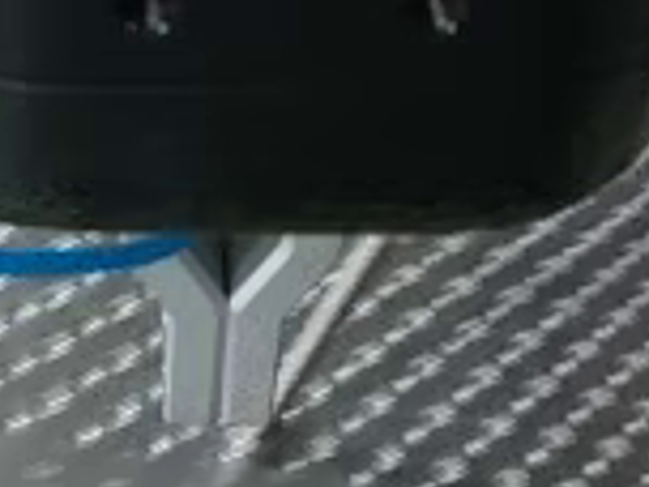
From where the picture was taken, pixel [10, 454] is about 0.326 m away.
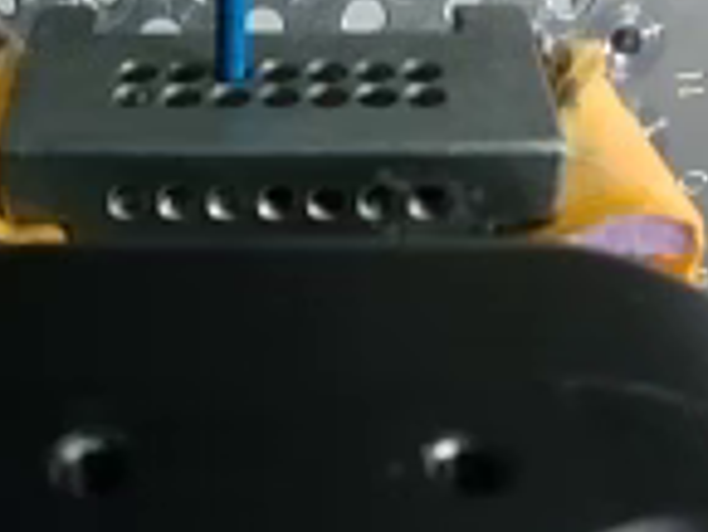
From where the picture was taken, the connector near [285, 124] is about 0.115 m away.
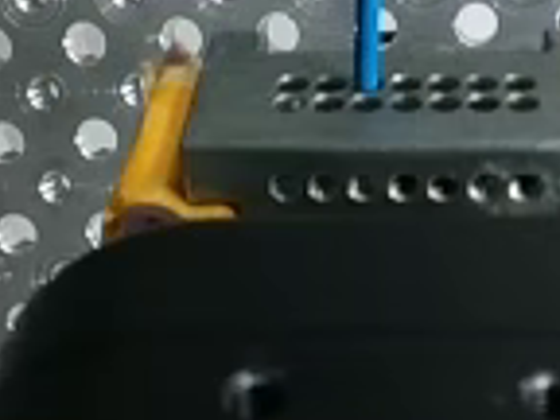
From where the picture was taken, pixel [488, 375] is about 0.069 m away.
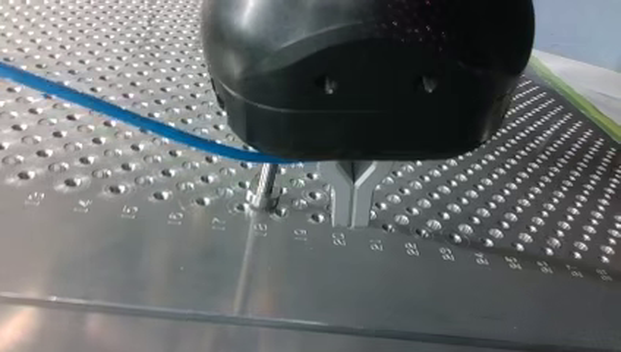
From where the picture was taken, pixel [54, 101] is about 0.266 m away.
